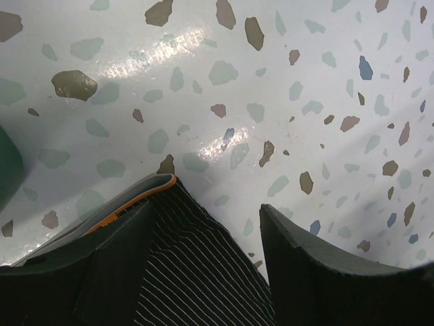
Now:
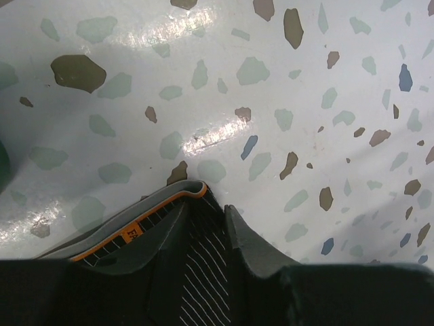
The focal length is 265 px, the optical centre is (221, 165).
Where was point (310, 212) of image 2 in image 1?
[293, 196]
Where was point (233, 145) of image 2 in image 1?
[213, 137]
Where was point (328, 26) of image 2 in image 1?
[285, 28]
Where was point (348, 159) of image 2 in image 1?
[322, 145]
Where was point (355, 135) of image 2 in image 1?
[326, 122]
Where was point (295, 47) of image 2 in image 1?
[258, 49]
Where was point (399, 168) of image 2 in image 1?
[373, 151]
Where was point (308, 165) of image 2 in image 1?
[284, 152]
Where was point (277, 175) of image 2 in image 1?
[257, 163]
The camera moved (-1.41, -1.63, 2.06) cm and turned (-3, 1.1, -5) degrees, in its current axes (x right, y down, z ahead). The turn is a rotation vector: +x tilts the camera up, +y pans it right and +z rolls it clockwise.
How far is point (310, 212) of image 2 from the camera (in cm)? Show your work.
Match in image 1: (293, 196)
Lens distortion: small
Corrected for the turn = (293, 196) rotated by (3, -1.1, 5) degrees = (285, 188)
Parallax in x = 285 - 310 = -25 px
Pixels from centre = 285 - 221 = 64 px
Depth = (focal length * move right - pixels from centre * move ahead) / parallax = (265 * (-1.41) - 64 * 2.06) / (-25) = (-373.65 - 131.84) / (-25) = -505.49 / (-25) = 20.2 cm
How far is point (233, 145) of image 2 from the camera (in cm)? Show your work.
Match in image 1: (213, 137)
Lens distortion: small
Corrected for the turn = (213, 137) rotated by (3, -1.1, 5) degrees = (211, 122)
Parallax in y = 122 - 145 = -23 px
Pixels from centre = 122 - 165 = -43 px
Depth = (focal length * move down - pixels from centre * move ahead) / parallax = (265 * (-1.63) - (-43) * 2.06) / (-23) = (-431.95 - (-88.58)) / (-23) = -343.37 / (-23) = 14.9 cm
